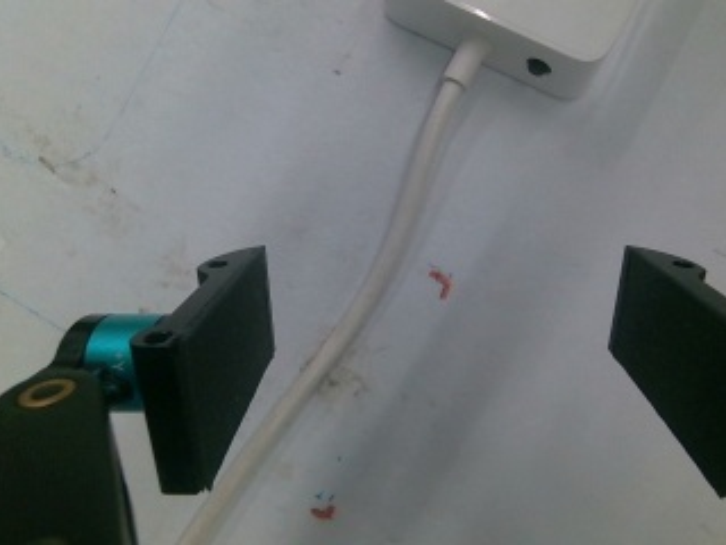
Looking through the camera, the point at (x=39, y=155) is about 217 millimetres away.
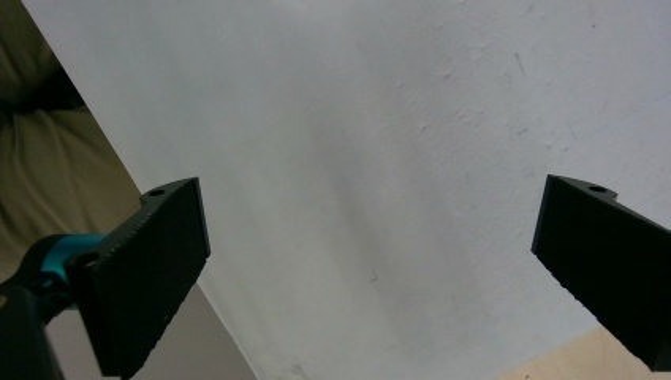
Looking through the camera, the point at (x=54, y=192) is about 302 millimetres away.
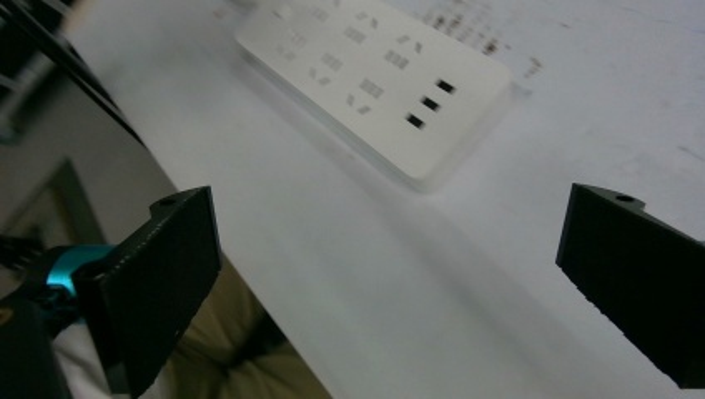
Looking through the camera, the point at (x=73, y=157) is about 1463 millimetres away.
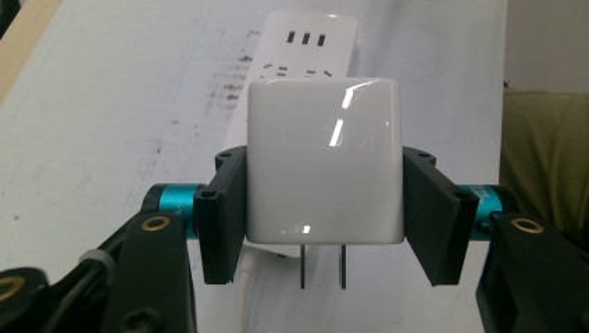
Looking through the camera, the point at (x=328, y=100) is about 84 millimetres away.
